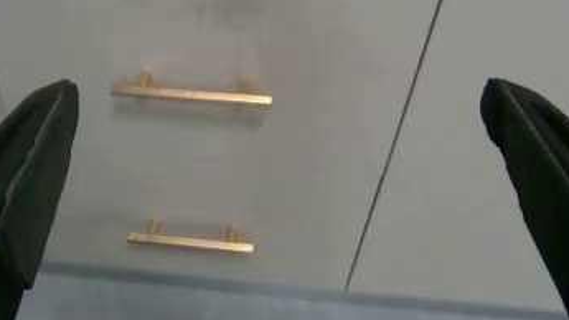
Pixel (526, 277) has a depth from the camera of 72.8 centimeters.
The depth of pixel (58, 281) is 80.7 centimeters.
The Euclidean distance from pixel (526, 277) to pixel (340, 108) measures 38.6 centimeters.
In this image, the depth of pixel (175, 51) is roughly 47.2 centimeters.
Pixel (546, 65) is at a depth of 48.7 centimeters.
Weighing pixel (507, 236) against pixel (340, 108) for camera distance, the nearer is pixel (340, 108).
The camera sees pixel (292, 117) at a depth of 52.5 centimeters.
